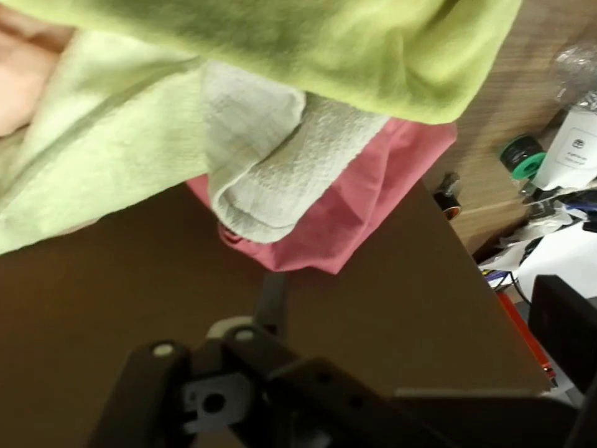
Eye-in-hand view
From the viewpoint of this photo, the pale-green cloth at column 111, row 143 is 0.237 metres away.
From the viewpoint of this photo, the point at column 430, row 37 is 0.237 metres away.
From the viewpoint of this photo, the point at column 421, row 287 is 0.354 metres away.
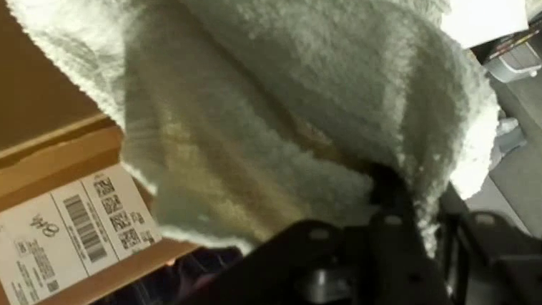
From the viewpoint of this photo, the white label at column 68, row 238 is 0.557 metres away.
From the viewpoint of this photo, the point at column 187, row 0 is 0.153 metres away.
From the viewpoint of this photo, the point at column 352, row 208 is 0.148 metres away.
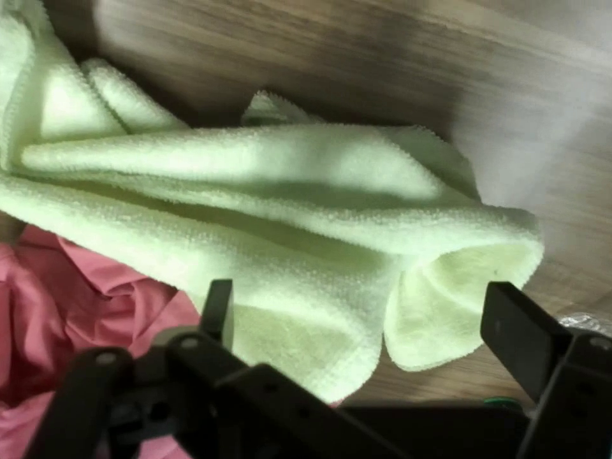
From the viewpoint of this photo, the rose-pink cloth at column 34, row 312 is 0.239 metres away.
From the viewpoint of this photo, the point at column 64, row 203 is 0.183 metres away.
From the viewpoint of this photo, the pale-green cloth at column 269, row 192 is 0.192 metres away.
